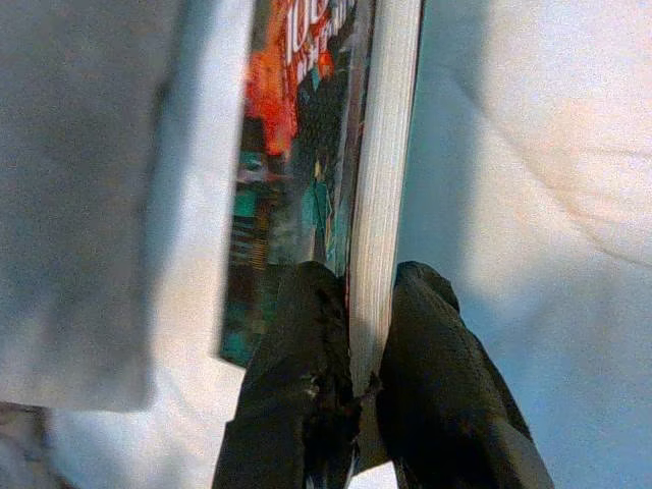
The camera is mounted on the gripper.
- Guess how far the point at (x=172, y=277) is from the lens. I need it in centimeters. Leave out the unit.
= 26.1
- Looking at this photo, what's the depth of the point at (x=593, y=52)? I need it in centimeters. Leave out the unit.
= 15.3
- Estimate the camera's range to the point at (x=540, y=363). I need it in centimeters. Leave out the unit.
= 14.3
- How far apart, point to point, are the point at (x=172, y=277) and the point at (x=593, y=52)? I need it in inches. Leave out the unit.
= 9.5
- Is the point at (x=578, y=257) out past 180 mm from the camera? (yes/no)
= No.
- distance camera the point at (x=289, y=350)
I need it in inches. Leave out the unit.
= 2.6
